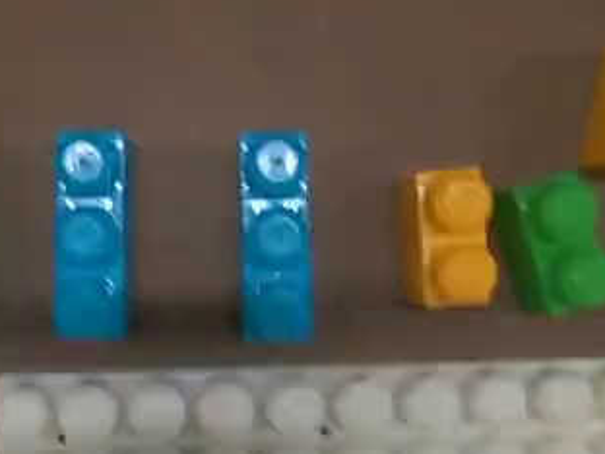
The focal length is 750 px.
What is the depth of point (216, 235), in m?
0.377
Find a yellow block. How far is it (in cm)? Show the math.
Position in the image: (443, 204)
Edges: (443, 171), (451, 304)
Apparent size = sqrt((451 - 443)^2 + (304 - 171)^2) = 133 px
Real size ≈ 6.0 cm
Depth = focal length * real size / apparent size = 750 * 6.0 / 133 = 33.8 cm
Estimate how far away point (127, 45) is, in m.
0.372
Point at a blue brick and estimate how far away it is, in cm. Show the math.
Position in the image: (94, 158)
Edges: (92, 130), (92, 338)
Apparent size = 338 - 130 = 208 px
Real size ≈ 9.2 cm
Depth = focal length * real size / apparent size = 750 * 9.2 / 208 = 33.2 cm
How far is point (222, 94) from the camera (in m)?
0.374
